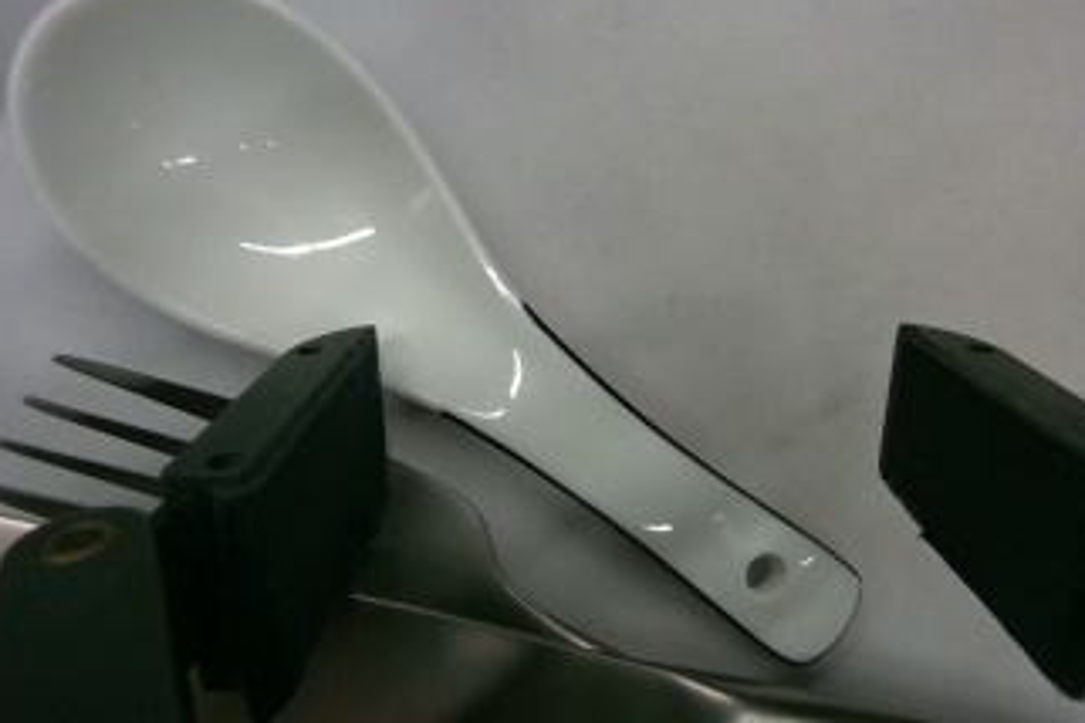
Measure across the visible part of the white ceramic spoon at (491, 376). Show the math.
True span ≈ 13.4 cm
Opposite edges: (42, 17), (828, 645)
Span in the image = √((828 - 42)² + (645 - 17)²) = 1006 px
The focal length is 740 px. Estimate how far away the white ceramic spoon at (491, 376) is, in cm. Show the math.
Distance from the camera = focal length · true span / span in the image = 740 · 13.4 / 1006 = 9.9 cm
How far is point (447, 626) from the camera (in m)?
0.087
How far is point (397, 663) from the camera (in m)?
0.080
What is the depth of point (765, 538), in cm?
10.3
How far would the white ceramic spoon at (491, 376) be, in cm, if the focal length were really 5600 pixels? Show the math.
Distance from the camera = focal length · true span / span in the image = 5600 · 13.4 / 1006 = 74.6 cm
